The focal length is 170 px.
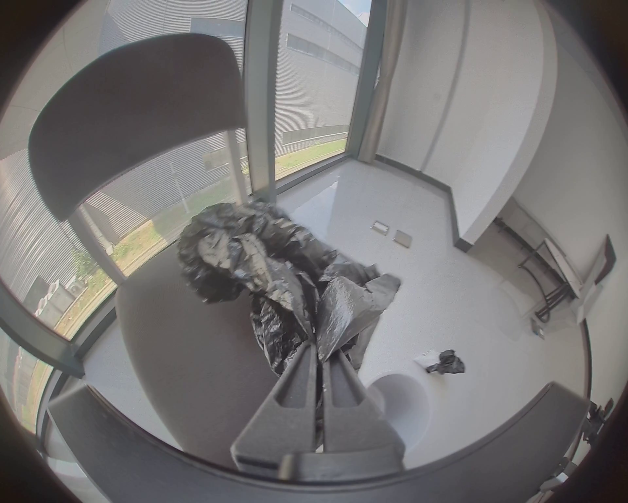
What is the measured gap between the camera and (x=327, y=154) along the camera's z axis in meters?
1.648

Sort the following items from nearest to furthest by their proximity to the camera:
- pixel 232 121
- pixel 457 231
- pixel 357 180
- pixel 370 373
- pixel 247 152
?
pixel 232 121 < pixel 370 373 < pixel 247 152 < pixel 457 231 < pixel 357 180

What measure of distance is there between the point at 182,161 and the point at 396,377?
1.088m

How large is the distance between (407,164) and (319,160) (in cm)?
128.5

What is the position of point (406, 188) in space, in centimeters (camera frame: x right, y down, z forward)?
(100.4, -70.0, 163.4)

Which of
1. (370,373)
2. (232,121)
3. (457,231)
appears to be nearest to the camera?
(232,121)

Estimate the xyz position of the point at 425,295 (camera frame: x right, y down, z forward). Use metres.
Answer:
(0.576, 0.223, 0.766)

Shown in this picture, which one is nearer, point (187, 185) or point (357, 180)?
point (187, 185)

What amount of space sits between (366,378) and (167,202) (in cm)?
108.6

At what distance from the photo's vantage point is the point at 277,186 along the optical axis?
3.752 feet

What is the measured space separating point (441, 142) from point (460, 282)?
1.794 m

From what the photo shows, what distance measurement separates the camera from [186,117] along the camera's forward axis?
0.540 ft

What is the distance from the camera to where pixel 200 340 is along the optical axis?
21.6cm

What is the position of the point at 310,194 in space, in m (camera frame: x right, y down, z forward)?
(-0.023, -0.442, 1.256)

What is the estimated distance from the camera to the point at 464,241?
102.7 cm

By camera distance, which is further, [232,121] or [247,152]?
[247,152]

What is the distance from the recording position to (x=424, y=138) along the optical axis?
161.3 centimetres

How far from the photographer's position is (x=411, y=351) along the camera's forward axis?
577 millimetres

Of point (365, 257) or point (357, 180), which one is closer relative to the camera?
point (365, 257)

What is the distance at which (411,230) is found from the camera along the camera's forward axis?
1126 millimetres

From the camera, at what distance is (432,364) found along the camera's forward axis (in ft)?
1.711

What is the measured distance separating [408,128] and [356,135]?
678 mm

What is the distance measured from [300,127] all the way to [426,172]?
175.9 centimetres
